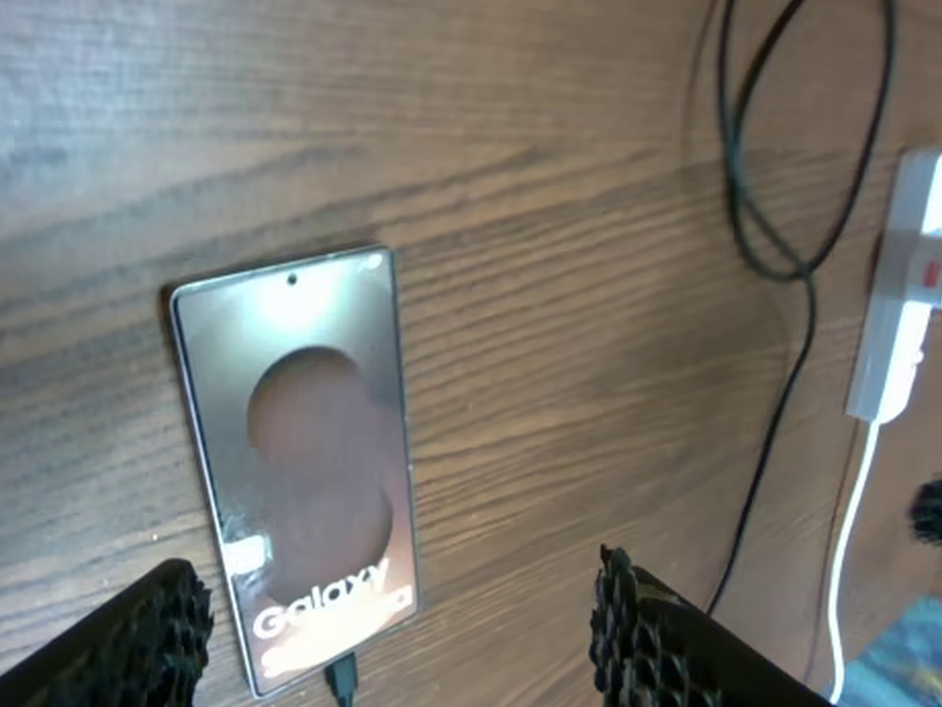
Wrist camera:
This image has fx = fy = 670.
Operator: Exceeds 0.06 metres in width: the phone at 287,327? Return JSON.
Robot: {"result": true}
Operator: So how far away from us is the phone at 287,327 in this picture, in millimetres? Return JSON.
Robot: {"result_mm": 215}
